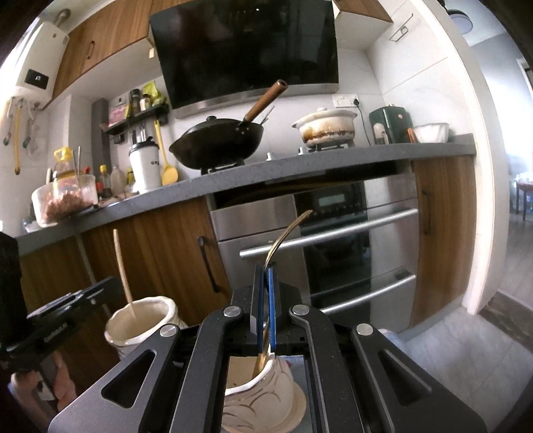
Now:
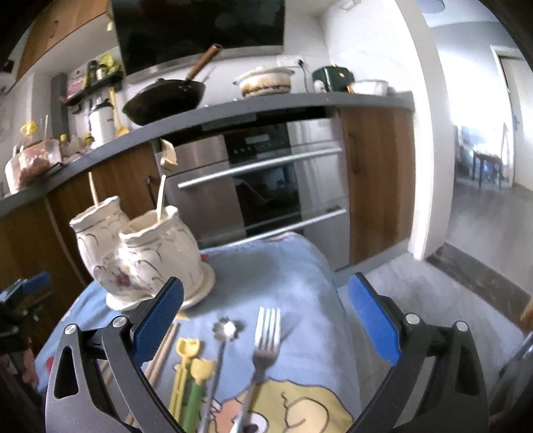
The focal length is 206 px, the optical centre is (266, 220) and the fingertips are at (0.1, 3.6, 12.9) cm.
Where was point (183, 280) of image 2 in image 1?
[275, 421]
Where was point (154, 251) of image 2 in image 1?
[248, 407]
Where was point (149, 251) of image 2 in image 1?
[241, 408]
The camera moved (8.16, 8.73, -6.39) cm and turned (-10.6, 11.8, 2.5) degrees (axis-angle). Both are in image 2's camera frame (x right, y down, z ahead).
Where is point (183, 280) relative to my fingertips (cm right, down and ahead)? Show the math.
Same point in image 1: (275, 421)
Lens distortion: too large to triangulate
Depth ≈ 21.0 cm
Right of the camera ≈ -9.4 cm
Down from the camera ≈ 6.8 cm
Offset = (right, down, depth) - fingertips = (-9.4, 6.8, 21.0) - (0.1, 3.6, 12.9) = (-9.5, 3.2, 8.1) cm
Between the fingers? no
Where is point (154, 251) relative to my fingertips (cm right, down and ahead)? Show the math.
Same point in image 1: (248, 407)
Lens distortion: too large to triangulate
Depth ≈ 18.7 cm
Right of the camera ≈ -11.6 cm
Down from the camera ≈ 3.2 cm
Offset = (right, down, depth) - fingertips = (-11.6, 3.2, 18.7) - (0.1, 3.6, 12.9) = (-11.7, -0.4, 5.8) cm
Between the fingers? no
